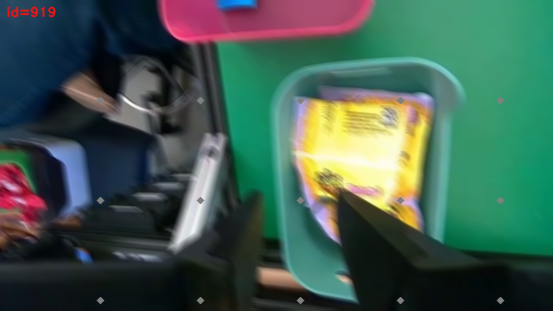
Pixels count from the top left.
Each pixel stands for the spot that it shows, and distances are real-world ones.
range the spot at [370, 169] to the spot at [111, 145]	67 cm
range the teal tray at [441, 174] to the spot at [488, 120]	6 cm
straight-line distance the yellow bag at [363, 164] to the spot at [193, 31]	14 cm
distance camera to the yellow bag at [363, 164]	19 cm
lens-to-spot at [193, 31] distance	18 cm
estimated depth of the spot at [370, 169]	19 cm
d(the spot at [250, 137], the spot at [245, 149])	1 cm
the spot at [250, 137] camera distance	25 cm
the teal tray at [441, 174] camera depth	17 cm
